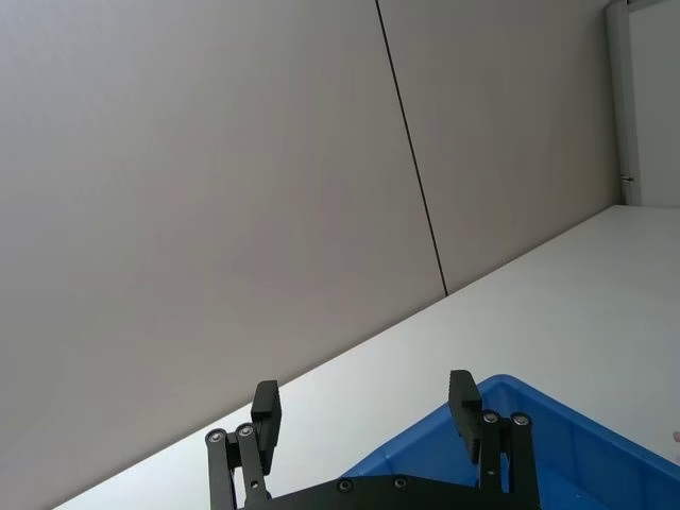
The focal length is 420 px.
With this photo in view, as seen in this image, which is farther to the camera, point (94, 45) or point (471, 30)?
point (471, 30)

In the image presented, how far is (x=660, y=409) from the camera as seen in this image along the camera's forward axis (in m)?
0.359

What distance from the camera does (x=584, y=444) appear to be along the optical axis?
0.280 metres

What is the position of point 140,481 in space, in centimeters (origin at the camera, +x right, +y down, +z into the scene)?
(-21.0, 24.3, 43.3)

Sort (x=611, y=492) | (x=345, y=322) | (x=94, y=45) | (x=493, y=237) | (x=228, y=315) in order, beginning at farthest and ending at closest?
(x=493, y=237)
(x=345, y=322)
(x=228, y=315)
(x=94, y=45)
(x=611, y=492)

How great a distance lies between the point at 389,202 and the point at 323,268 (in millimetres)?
130

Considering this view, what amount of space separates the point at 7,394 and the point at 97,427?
9.1 cm

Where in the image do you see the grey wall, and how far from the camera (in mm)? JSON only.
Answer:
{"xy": [214, 159], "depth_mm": 471}

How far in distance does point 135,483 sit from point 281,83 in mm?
468

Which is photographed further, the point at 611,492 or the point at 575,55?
the point at 575,55

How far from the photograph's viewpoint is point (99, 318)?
43.6 centimetres

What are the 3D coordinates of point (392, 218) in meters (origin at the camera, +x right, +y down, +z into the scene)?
(0.071, -0.043, 0.586)

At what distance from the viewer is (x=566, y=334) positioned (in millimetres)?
486

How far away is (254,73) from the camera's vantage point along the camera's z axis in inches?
18.84

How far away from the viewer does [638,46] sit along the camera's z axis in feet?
2.178

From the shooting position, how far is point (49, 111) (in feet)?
1.304

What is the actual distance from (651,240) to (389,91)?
0.458 metres

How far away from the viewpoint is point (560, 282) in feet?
1.945
